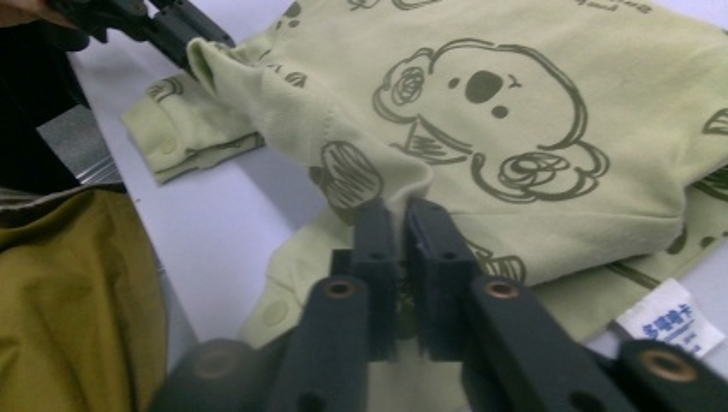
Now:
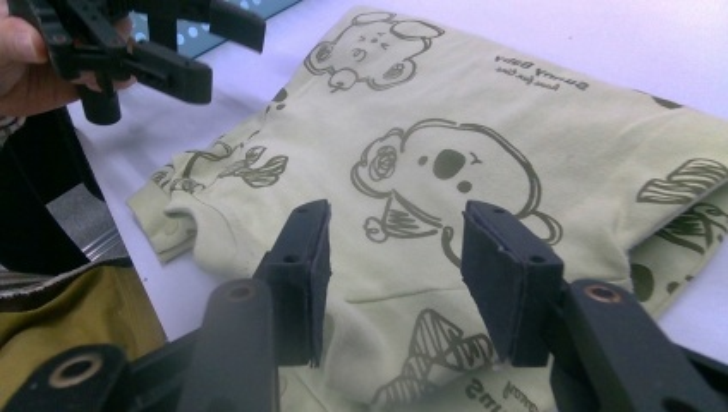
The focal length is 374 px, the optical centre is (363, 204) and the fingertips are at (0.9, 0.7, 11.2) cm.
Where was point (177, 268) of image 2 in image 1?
[176, 190]
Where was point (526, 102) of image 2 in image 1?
[577, 22]
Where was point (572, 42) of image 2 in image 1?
out of view
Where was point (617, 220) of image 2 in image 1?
[675, 153]
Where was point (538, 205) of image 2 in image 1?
[582, 134]
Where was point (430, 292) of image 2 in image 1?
[456, 215]
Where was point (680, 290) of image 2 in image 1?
[714, 246]
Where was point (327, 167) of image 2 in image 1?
[345, 91]
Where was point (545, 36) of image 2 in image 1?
out of view
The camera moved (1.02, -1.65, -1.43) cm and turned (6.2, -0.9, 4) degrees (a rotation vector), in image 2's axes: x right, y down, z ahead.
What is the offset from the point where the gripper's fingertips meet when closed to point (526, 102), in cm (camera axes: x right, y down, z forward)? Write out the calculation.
Match in image 1: (577, 22)
Lens distortion: small
Corrected for the turn = (577, 22) rotated by (-6.2, 0.9, -4) degrees = (563, 55)
Shift in y = 55 - 102 = -47 px
Pixels from centre = 55 - 204 = -149 px
Depth = (focal length · move down - pixels from centre · move ahead) / shift = (374 · (-1.65) - (-149) · (-1.43)) / (-47) = (-617.1 - 213.07) / (-47) = -830.17 / (-47) = 17.7 cm
Right of the camera = (x - centre x) · depth / focal length = (526 - 363) · 17.7 / 374 = 7.7 cm
Down from the camera = (y - centre y) · depth / focal length = (102 - 204) · 17.7 / 374 = -4.8 cm
From the fingertips = (right, down, depth) - fingertips = (7.7, -4.8, 17.7) - (0.9, 0.7, 11.2) = (6.8, -5.5, 6.5) cm
If I closed now, would that point be between the fingertips? no
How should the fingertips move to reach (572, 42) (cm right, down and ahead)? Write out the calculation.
Match in image 1: out of view, so can't triangulate
Depth ≈ 25.5 cm
Right of the camera ≈ 14.4 cm
Down from the camera ≈ -11.2 cm
From the fingertips = (right, down, depth) - fingertips = (14.4, -11.2, 25.5) - (0.9, 0.7, 11.2) = (13.5, -11.9, 14.3) cm
If I closed now, would that point be between the fingertips? no
